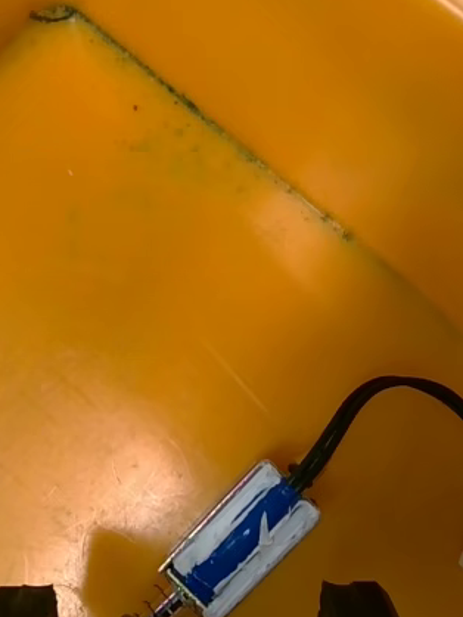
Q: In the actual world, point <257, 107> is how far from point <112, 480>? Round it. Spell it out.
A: Three inches
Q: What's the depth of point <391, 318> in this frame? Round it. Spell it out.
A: Five inches
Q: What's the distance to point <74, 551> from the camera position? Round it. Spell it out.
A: Five inches
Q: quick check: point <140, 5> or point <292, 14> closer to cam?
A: Point <292, 14>
